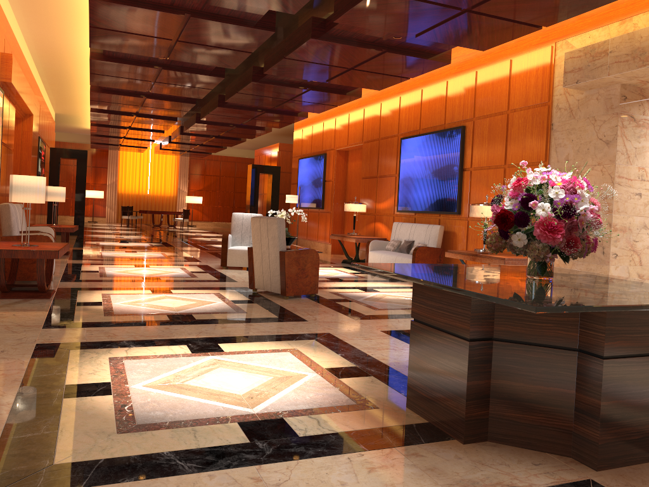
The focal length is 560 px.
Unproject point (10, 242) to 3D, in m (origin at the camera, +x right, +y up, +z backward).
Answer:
(-3.50, -0.24, -6.26)

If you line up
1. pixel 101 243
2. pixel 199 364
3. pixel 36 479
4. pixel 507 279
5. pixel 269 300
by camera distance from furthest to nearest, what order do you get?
pixel 101 243, pixel 269 300, pixel 199 364, pixel 507 279, pixel 36 479

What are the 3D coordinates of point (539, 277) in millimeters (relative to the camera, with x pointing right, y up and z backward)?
(1171, -308, -3066)

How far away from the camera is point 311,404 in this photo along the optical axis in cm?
307

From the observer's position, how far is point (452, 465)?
7.89 ft

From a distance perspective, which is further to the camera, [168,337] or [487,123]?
[487,123]

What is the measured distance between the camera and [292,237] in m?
8.54

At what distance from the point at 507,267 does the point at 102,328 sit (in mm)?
3241

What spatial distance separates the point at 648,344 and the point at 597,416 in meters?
0.40

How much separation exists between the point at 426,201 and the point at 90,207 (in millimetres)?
21537

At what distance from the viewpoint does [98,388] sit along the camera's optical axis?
10.3 feet

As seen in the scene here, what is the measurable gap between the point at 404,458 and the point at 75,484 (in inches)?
52.2

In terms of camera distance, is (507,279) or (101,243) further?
(101,243)

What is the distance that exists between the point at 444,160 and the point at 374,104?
3.21 metres

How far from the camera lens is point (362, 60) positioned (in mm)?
8156

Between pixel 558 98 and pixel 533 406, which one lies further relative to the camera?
pixel 558 98

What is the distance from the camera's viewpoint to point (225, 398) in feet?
10.2

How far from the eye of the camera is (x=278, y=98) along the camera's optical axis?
11.3 m

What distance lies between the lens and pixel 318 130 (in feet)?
49.9

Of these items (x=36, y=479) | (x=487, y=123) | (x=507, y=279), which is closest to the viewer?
(x=36, y=479)

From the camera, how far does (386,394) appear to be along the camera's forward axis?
3.31 m

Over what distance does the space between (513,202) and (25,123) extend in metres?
11.2

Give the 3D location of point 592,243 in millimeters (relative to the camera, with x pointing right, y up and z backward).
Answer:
(1444, -119, -3021)
